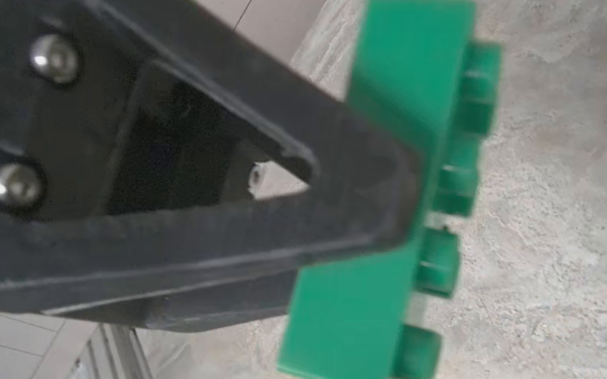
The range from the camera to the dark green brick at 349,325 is 7.9 cm.
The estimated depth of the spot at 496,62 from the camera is 8.9 cm.
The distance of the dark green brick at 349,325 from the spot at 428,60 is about 4.3 cm.
